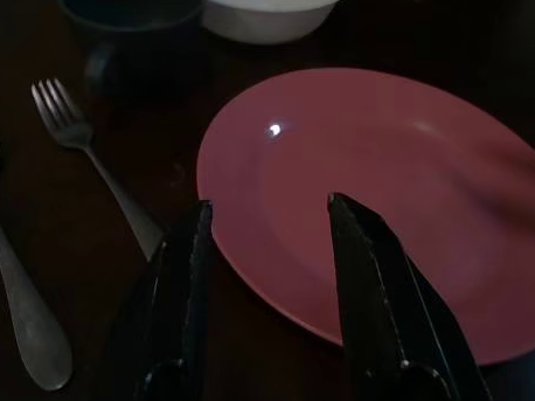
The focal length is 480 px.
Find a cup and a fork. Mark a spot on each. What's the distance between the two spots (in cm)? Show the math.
Cup: at (134, 13), depth ~ 36.3 cm
Fork: at (61, 117), depth ~ 31.7 cm
Difference in the image plane ~ 9.2 cm
Depth difference = 36.3 - 31.7 = 4.6 cm
Straight-line distance = sqrt(difference in the image plane**2 + depth difference**2) = sqrt(9.2**2 + 4.6**2) = 10.3 cm
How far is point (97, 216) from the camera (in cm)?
26.9
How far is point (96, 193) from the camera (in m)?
0.281
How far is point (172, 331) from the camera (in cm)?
6.9
